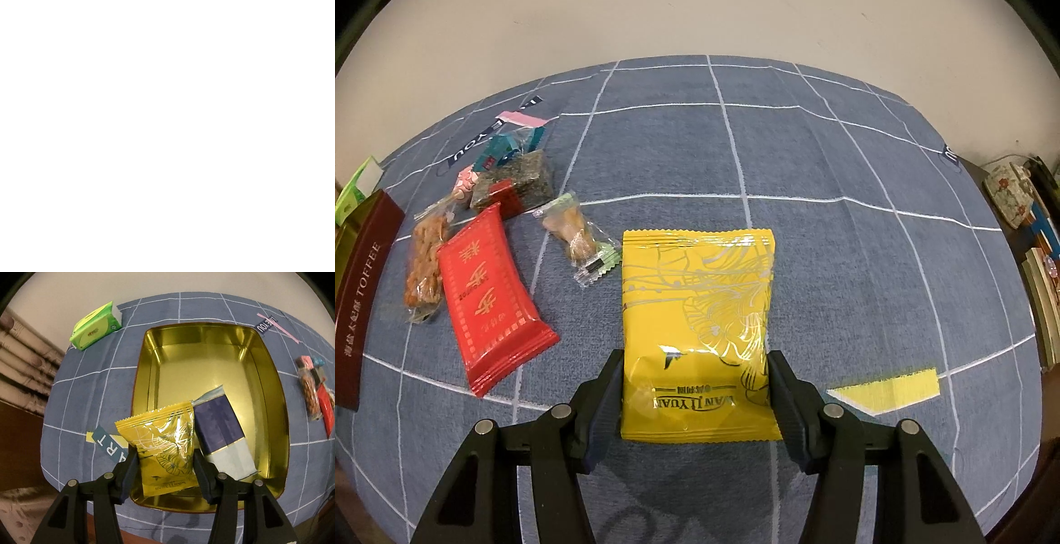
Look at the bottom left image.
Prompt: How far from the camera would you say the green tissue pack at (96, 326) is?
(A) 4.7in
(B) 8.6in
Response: B

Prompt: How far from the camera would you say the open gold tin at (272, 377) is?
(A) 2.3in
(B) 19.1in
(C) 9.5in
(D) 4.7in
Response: D

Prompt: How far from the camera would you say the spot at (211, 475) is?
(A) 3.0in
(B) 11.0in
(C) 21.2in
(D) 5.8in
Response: A

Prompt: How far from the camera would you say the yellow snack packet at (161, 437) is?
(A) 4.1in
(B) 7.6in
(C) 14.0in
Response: A

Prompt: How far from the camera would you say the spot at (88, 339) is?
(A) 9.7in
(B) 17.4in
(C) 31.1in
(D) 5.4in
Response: A

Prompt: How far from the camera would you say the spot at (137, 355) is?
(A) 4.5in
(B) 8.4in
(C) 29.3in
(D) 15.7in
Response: B

